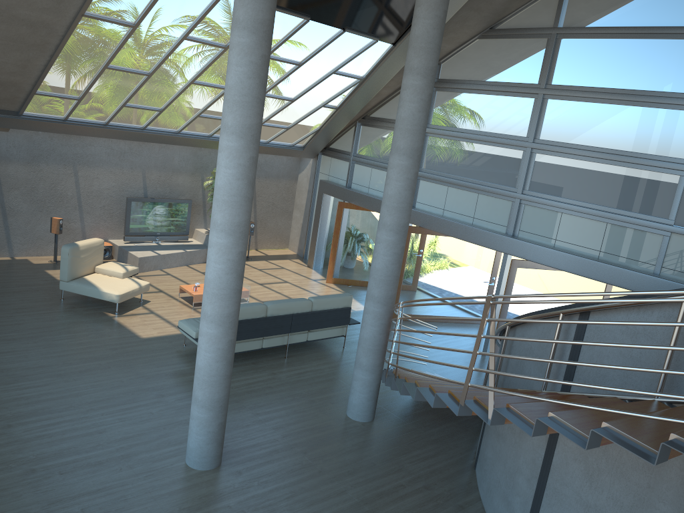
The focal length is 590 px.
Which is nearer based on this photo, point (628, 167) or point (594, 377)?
point (594, 377)

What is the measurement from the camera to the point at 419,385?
511 cm

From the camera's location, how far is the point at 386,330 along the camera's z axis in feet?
24.7

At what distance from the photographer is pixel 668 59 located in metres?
8.52

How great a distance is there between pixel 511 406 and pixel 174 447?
418 cm

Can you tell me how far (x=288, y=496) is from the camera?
19.7 feet

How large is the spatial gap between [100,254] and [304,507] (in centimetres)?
690

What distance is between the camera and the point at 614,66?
9.06 metres

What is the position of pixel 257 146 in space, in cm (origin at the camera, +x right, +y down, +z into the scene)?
(-80, -104, 559)

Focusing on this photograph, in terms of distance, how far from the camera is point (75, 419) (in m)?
6.76

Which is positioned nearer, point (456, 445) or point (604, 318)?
point (604, 318)

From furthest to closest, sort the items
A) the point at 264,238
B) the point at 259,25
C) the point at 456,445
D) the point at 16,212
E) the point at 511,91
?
1. the point at 264,238
2. the point at 16,212
3. the point at 511,91
4. the point at 456,445
5. the point at 259,25

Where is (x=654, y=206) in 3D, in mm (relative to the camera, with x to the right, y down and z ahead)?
(4625, -745, 8755)

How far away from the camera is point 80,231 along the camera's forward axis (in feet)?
43.0

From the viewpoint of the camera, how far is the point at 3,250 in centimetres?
1220

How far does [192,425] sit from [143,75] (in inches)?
254

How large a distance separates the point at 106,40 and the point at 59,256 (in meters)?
5.81

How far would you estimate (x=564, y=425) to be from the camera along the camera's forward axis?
11.1 ft

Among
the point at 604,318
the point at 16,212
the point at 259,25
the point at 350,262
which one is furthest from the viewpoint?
the point at 350,262

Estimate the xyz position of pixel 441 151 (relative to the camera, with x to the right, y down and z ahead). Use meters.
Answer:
(1.96, -2.06, 11.68)

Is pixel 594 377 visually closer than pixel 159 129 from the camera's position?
Yes

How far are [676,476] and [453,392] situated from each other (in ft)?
5.14

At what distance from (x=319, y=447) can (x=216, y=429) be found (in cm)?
142
